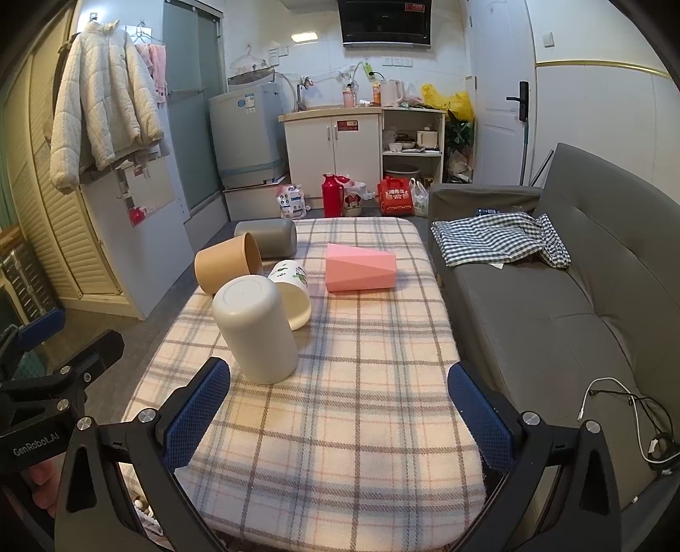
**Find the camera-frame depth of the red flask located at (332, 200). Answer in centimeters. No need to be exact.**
Its depth is about 170 centimeters.

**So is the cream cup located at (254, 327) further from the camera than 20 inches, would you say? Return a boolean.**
False

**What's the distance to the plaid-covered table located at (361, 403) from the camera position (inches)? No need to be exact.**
Depth: 10 inches.

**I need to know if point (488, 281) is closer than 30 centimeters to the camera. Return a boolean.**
False

